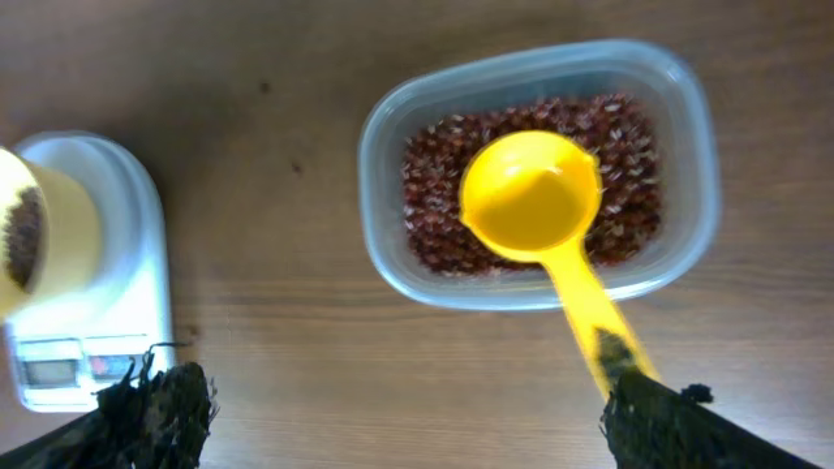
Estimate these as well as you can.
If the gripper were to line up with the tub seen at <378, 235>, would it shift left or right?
Hmm, left.
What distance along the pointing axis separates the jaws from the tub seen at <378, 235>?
I'd say 126 millimetres.
